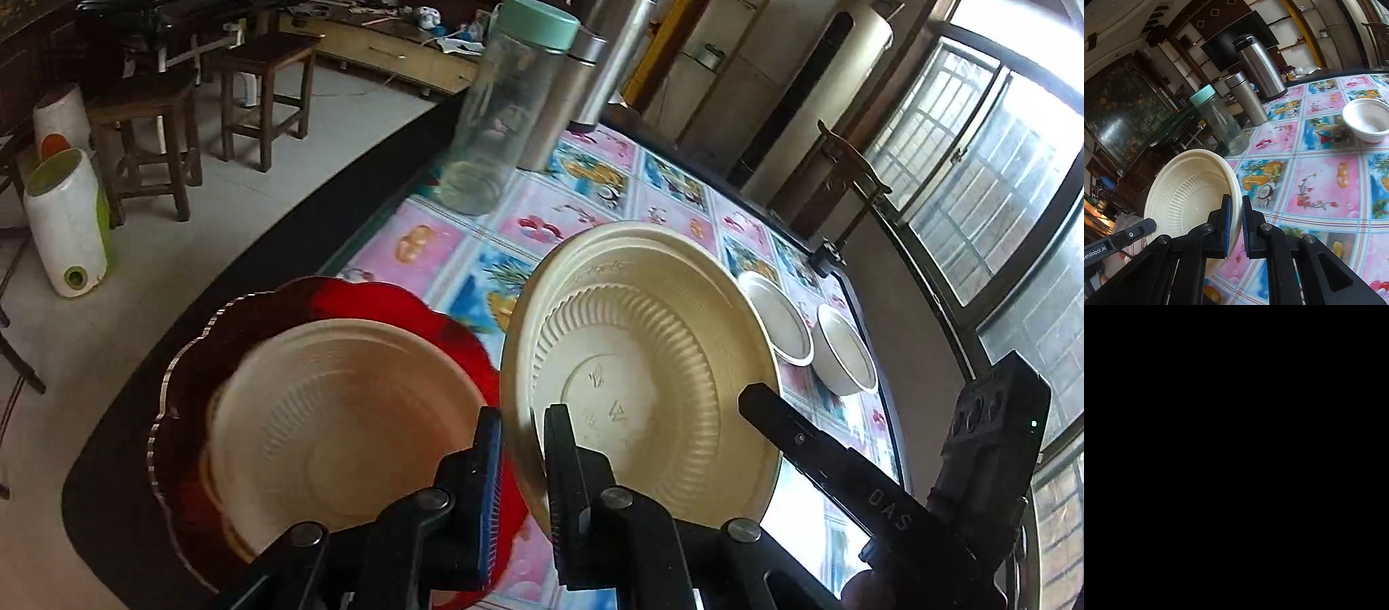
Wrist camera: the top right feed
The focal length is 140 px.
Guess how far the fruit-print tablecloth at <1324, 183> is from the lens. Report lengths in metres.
0.210
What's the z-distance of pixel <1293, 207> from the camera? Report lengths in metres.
0.214
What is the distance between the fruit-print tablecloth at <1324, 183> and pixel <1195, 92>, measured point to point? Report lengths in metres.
3.359
